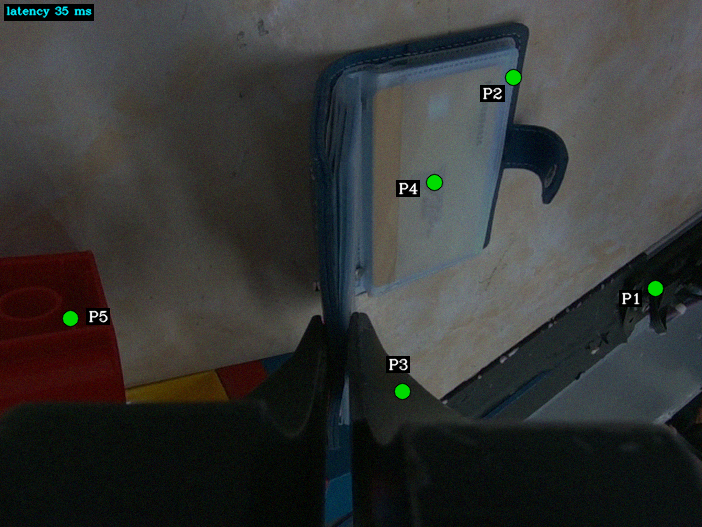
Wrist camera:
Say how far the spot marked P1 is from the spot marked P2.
30.6cm
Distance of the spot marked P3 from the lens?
8.7cm
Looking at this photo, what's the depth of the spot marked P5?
11.0cm
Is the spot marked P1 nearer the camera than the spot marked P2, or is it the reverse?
the spot marked P2
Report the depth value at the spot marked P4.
18.6cm
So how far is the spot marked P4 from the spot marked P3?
11.5cm
